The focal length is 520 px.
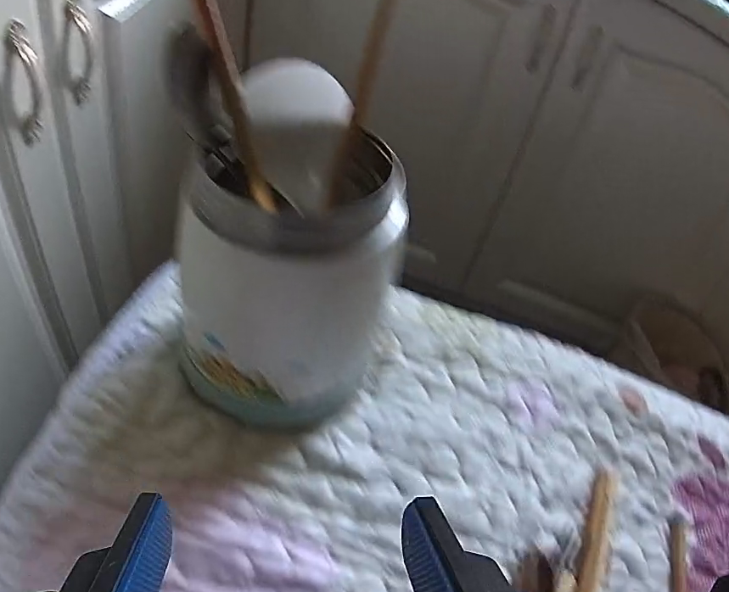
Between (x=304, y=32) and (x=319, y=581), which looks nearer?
(x=319, y=581)

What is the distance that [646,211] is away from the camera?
788 mm

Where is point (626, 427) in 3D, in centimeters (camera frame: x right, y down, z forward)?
(17.2, 7.6, 30.1)

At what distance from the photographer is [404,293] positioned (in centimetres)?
34.0

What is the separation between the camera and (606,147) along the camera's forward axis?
738mm

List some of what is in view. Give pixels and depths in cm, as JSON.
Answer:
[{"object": "white rounded spoon", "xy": [296, 106], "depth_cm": 21.4}]

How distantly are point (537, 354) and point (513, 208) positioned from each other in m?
0.592

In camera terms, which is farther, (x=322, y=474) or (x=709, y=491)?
(x=709, y=491)

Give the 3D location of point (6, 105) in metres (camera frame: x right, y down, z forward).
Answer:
(-0.259, -0.159, 0.312)

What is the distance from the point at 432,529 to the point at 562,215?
0.840m

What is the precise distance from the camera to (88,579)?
0.246ft

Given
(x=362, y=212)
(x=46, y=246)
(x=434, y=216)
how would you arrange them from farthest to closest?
(x=434, y=216), (x=46, y=246), (x=362, y=212)

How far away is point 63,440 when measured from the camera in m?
0.221

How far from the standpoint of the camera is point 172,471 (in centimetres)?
22.4

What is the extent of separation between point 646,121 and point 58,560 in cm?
85.6

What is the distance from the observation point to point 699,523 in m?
0.267

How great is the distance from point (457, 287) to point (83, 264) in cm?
70.6

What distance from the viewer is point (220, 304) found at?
0.202 m
